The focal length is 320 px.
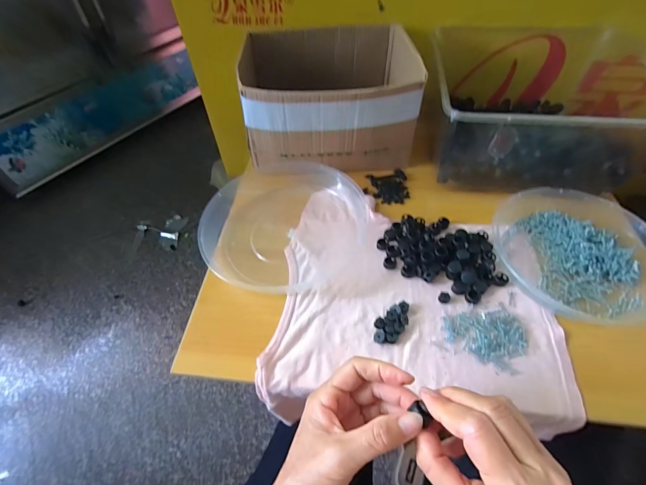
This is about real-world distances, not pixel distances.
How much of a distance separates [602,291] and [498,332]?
15.2 cm

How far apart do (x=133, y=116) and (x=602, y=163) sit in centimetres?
157.5

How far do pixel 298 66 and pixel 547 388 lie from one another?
632 mm

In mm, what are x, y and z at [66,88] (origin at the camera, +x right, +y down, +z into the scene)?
(-949, -568, 1180)

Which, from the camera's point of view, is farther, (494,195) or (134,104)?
(134,104)

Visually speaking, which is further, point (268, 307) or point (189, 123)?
point (189, 123)

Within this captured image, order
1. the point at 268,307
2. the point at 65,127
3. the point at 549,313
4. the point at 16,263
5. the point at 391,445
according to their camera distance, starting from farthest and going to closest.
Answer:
the point at 65,127 > the point at 16,263 > the point at 268,307 > the point at 549,313 > the point at 391,445

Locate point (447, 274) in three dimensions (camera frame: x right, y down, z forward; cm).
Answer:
(16.1, 4.2, 42.4)

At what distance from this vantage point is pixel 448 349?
36.6cm

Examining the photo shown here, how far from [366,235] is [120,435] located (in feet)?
2.648

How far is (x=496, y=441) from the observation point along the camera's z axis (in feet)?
0.625

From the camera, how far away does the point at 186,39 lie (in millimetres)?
641

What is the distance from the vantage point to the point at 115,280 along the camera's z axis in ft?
3.467

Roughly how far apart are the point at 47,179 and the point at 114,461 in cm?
109.1

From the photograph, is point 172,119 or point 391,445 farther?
point 172,119

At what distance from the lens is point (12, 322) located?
95.4cm

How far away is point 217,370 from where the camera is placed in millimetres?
393

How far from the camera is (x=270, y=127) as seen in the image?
0.475 metres

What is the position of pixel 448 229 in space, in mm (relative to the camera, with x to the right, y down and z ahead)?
(180, -18, 472)

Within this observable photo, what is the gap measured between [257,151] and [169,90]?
4.147ft

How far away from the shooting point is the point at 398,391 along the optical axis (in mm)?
251

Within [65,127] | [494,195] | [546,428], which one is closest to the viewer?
[546,428]

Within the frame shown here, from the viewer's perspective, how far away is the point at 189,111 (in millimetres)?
1444
